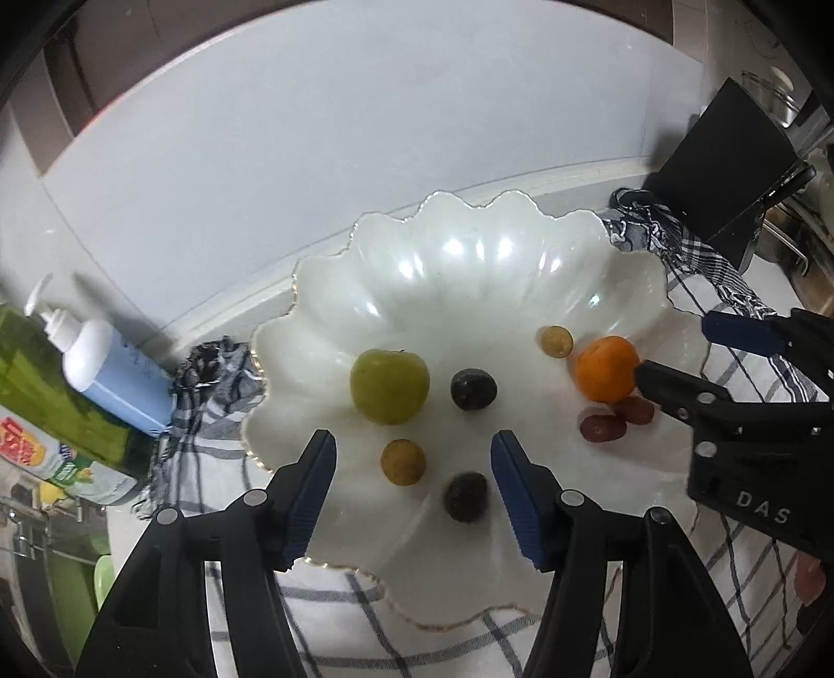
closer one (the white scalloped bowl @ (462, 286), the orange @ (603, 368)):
orange
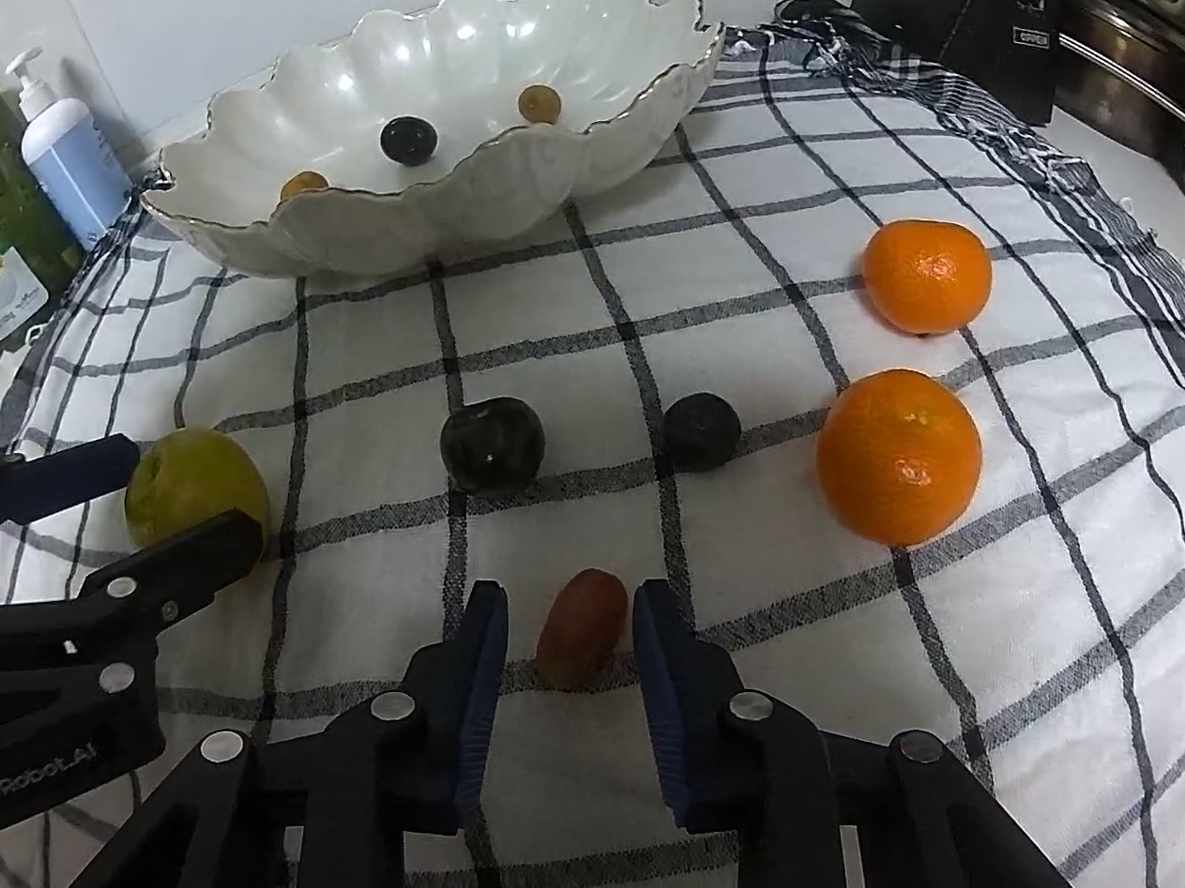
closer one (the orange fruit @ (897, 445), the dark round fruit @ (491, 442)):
orange fruit
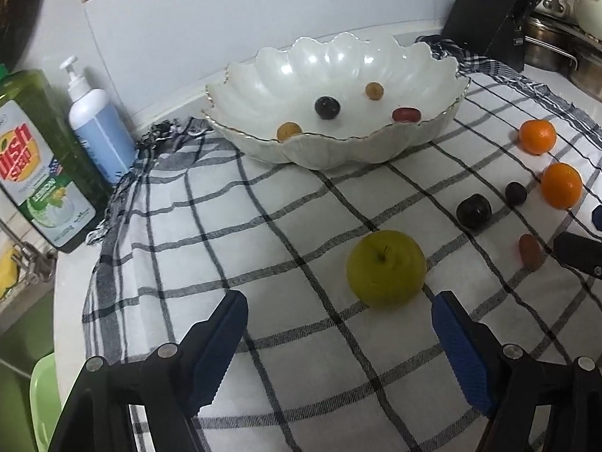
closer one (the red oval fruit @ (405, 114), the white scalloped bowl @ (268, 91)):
red oval fruit
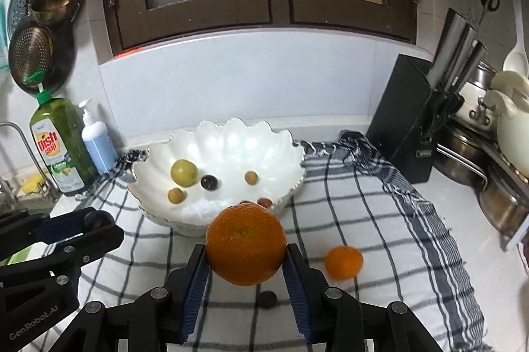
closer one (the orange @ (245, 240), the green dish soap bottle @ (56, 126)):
orange
